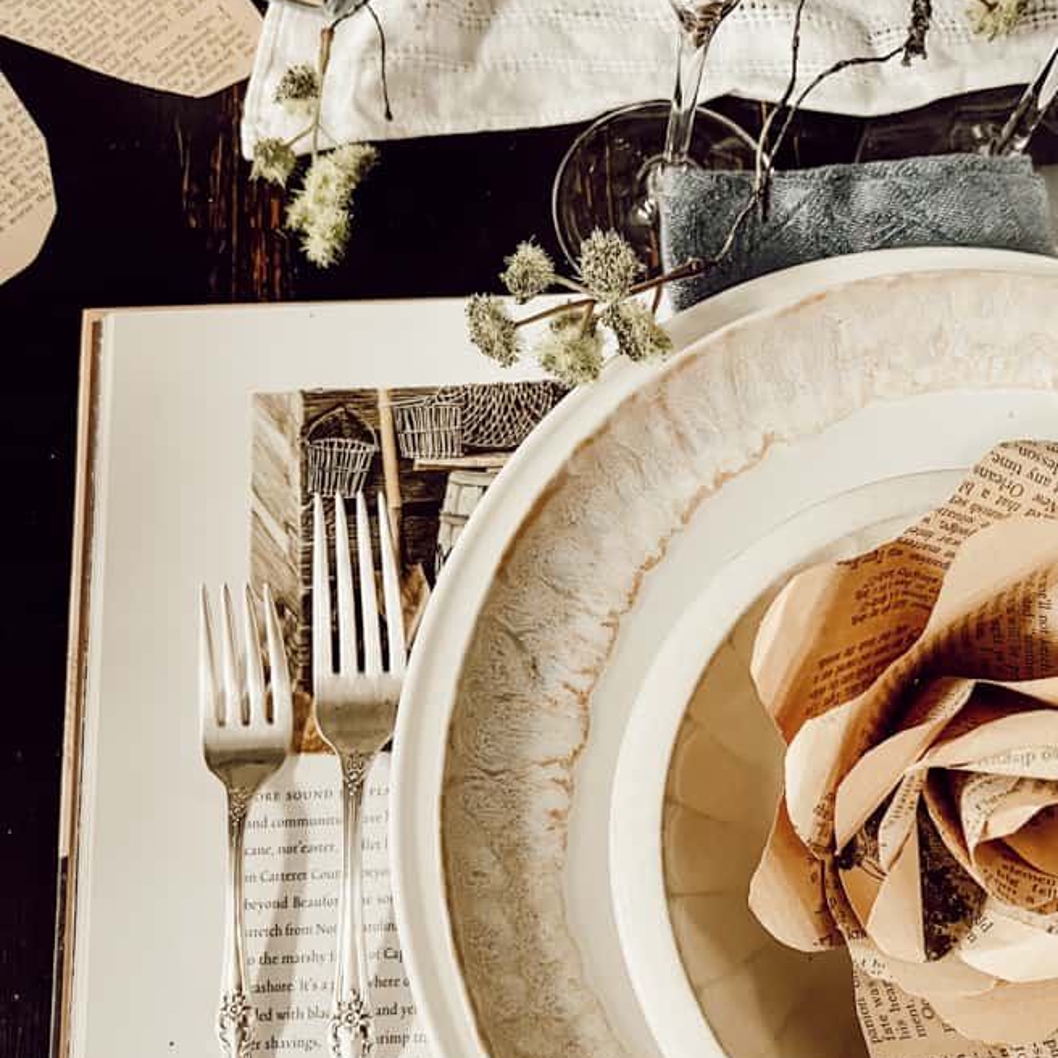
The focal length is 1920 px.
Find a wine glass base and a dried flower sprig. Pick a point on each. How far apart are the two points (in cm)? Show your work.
Wine glass base: at (1047, 154), depth ≈ 57.2 cm
Dried flower sprig: at (574, 313), depth ≈ 48.7 cm
Offset in the image plane ≈ 15.3 cm
Depth offset = 57.2 - 48.7 = 8.5 cm
Distance = √(offset in the image plane² + depth offset²) = √(15.3² + 8.5²) = 17.5 cm
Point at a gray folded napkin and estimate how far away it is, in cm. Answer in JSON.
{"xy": [850, 213], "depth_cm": 50.7}
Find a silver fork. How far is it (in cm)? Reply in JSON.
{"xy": [357, 745], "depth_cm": 50.9}
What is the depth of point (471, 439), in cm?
53.4
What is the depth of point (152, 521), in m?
0.528
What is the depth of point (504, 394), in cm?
53.7
